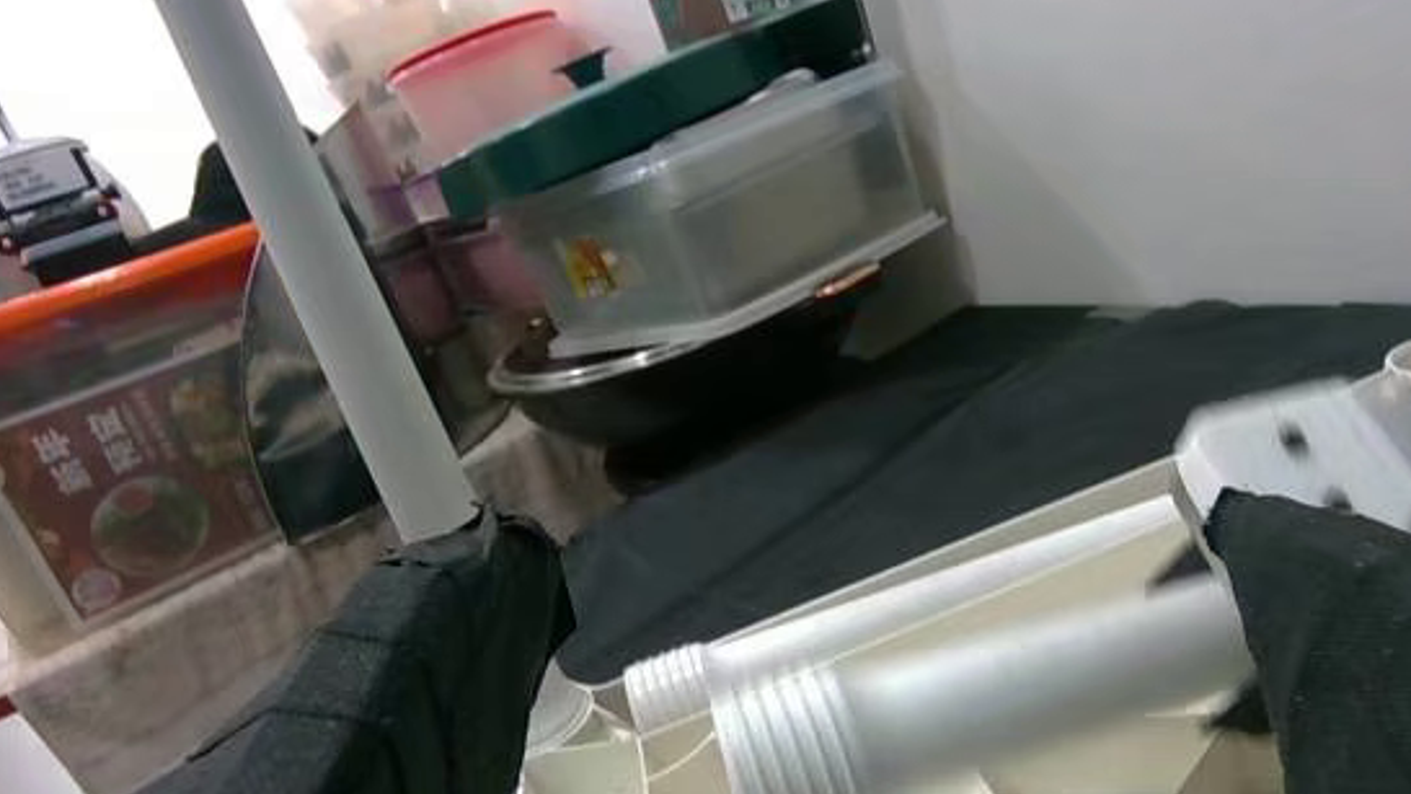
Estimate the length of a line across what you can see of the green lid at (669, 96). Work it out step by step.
True size ≈ 37.8 cm
Endpoints: (443, 188), (860, 20)
Size in the image = √((860 − 443)² + (188 − 20)²) = 450 px
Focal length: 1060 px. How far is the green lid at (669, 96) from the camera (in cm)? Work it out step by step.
Depth = focal length × true size ÷ size in the image = 1060 × 37.8 ÷ 450 = 89.0 cm
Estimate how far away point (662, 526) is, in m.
0.710
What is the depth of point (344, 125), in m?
1.068
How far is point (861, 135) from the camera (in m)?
0.886
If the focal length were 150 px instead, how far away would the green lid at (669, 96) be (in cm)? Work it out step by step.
Depth = focal length × true size ÷ size in the image = 150 × 37.8 ÷ 450 = 12.6 cm
